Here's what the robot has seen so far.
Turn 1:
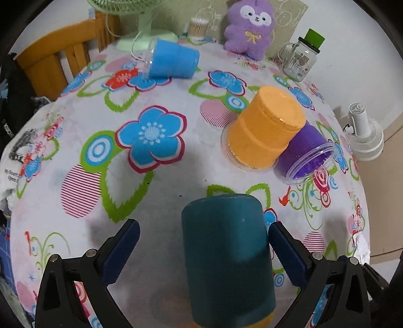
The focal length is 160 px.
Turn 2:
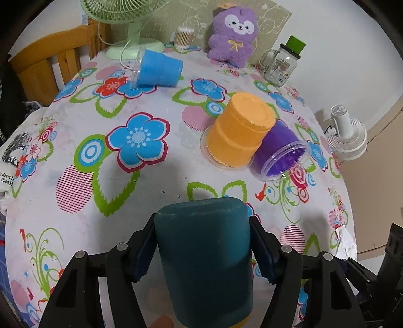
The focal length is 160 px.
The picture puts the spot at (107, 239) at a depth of 12.5 cm.
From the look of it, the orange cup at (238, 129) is 14.6 cm from the camera.
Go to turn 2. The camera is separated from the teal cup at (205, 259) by 7.7 cm.
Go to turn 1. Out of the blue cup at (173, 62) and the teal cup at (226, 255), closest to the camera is the teal cup.
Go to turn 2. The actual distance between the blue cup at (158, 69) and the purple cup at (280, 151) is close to 21.7 cm.
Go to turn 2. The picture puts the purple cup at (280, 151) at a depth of 15.7 cm.
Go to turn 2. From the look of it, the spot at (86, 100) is 18.9 cm from the camera.
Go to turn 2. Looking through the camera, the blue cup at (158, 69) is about 19.8 cm away.
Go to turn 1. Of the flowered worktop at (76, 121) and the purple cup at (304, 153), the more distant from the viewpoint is the flowered worktop.
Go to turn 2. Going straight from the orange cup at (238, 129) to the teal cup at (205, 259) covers 12.0 cm.
